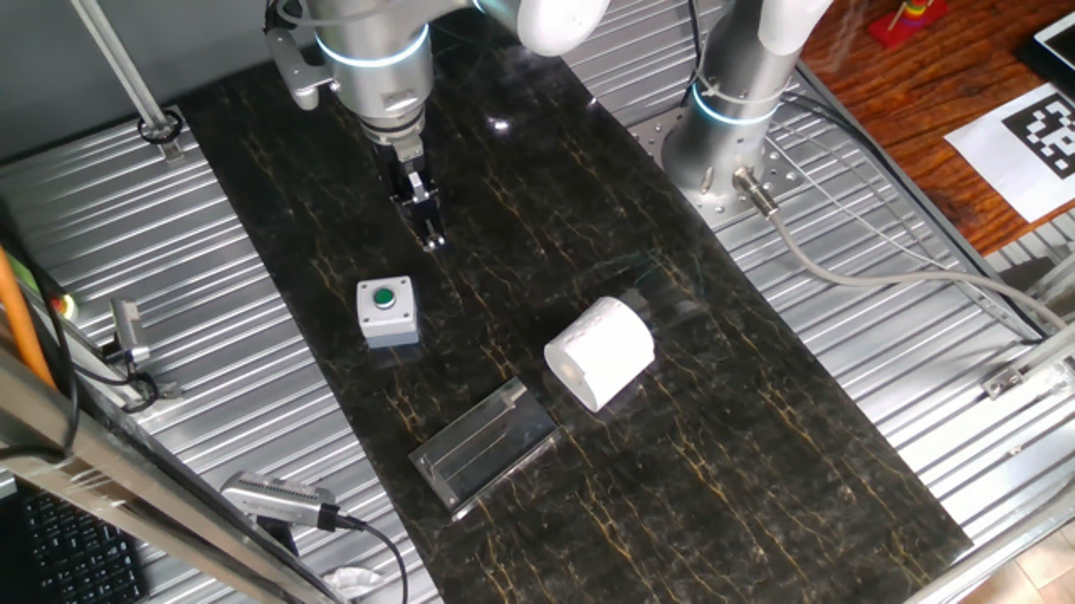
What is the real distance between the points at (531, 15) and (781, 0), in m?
0.40
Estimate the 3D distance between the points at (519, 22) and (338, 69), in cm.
18.0
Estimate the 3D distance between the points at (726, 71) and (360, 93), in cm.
52.1
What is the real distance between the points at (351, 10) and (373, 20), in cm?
2.0
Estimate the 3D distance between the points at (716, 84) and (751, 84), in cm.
4.9
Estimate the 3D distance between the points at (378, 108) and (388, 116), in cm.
1.4
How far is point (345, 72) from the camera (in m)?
0.70
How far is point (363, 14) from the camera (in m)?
0.63
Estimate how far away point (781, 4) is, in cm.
87.9
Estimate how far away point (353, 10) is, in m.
0.62
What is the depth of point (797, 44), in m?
0.97
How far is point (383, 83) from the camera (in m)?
0.70
